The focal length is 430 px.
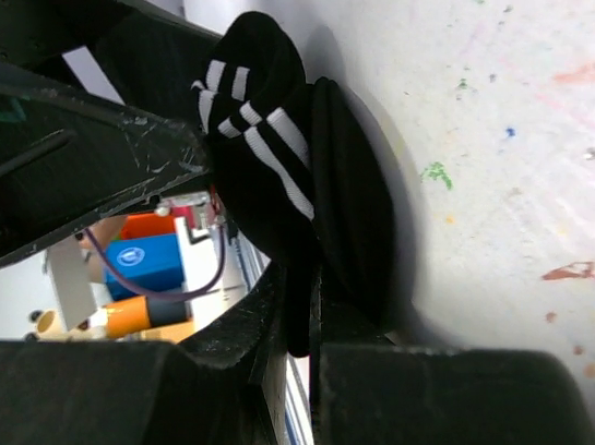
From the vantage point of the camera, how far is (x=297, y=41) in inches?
5.70

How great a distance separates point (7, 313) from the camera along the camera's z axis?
224.2cm

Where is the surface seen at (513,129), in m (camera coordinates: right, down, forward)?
(0.031, -0.013, 0.060)

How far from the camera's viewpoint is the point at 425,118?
0.265 feet

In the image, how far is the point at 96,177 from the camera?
11.9cm

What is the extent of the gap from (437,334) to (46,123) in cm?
11.0

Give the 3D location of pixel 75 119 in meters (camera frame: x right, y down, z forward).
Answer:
(-0.056, -0.026, 0.111)

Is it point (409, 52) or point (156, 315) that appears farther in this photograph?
point (156, 315)

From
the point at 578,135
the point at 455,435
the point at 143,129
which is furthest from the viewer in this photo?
the point at 143,129

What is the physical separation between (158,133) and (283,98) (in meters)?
0.04

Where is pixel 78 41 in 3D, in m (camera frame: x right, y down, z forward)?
(-0.092, -0.076, 0.182)

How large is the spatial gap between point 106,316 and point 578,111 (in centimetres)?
226.3

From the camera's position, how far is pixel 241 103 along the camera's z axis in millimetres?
133

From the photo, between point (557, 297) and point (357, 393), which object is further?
point (557, 297)

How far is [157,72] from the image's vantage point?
0.18 m

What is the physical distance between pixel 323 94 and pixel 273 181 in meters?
0.03

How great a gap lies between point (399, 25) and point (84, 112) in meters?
0.08

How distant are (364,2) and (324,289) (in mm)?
68

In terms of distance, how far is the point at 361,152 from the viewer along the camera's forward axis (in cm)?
10.8

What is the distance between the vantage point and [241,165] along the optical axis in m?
0.13

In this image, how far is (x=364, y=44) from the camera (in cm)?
9.8

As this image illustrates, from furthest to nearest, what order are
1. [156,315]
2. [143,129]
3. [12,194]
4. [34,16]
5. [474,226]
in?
[156,315] > [34,16] > [12,194] > [143,129] > [474,226]
